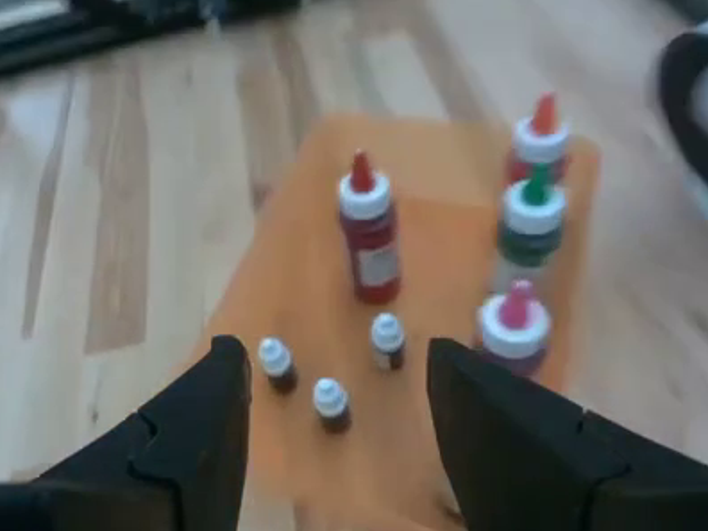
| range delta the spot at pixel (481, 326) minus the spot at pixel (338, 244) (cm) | -15.9 |
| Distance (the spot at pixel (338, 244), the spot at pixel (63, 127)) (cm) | 33.5 |
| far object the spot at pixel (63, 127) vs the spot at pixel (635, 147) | spot at pixel (63, 127) |
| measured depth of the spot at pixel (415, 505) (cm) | 31.7 |
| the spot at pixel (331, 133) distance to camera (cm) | 41.9 |
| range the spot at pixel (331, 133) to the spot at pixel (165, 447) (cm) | 37.3 |
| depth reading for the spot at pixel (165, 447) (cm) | 6.4 |
